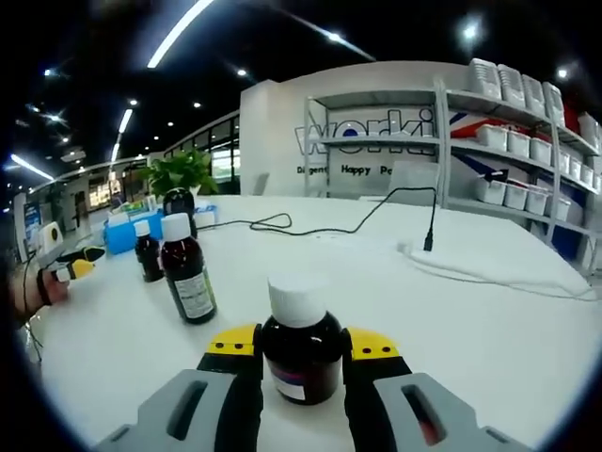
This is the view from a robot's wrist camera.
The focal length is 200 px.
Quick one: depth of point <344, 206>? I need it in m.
~0.803 metres.
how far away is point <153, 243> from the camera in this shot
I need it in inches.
~10.0 inches.
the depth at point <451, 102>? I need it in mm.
~1414 millimetres.
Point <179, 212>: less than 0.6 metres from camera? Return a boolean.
True
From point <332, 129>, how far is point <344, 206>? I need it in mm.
~2082 millimetres.
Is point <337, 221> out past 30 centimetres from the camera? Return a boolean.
True
